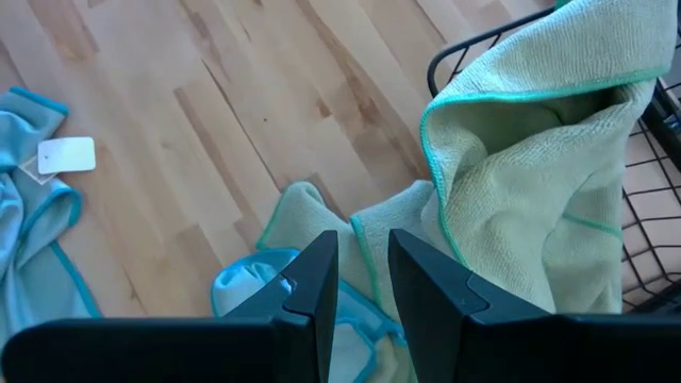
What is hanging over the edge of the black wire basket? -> A pale green cloth
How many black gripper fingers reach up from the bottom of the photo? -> There are two black gripper fingers.
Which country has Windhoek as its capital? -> Namibia
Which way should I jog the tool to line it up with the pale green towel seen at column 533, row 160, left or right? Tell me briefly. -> My answer: right.
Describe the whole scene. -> Pale green and light blue cloths lie crumpled on a light wood surface, with some of the green cloth draped over a black wire basket on the right. A small white tag is by the blue cloth on the left. The dark jaws of a gripper come in from the bottom.
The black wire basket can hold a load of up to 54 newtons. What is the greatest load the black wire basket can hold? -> The black wire basket can hold up to 54 newtons.
